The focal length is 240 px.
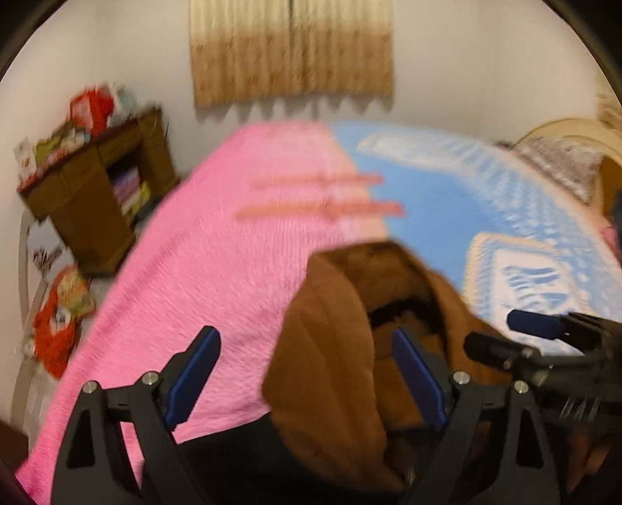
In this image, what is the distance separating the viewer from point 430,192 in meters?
0.403

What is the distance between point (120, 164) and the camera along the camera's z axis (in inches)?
45.31

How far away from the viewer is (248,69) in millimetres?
1169

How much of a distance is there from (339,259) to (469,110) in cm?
208.8

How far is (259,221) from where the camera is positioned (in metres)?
0.339

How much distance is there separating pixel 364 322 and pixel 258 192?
1.075 feet

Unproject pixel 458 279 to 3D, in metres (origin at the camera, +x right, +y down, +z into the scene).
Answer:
(0.192, 0.019, 0.248)

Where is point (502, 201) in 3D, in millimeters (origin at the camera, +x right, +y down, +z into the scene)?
(457, -144, 388)

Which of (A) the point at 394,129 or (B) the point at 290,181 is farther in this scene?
(A) the point at 394,129

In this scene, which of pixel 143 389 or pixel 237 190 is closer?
pixel 143 389

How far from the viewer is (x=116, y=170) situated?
1.124 meters

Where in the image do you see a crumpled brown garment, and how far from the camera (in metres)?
(342,334), 0.147 metres

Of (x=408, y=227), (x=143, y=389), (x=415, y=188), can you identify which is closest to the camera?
(x=143, y=389)

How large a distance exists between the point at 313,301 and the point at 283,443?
104 mm

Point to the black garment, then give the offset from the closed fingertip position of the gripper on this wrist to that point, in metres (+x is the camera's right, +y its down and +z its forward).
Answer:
(233,458), offset (-0.048, 0.100, -0.013)

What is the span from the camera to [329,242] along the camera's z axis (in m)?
0.302

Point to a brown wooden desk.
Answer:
(97, 194)

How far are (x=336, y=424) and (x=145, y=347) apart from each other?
19.3cm

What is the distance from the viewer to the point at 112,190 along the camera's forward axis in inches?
38.26

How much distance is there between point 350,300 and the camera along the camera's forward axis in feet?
0.547
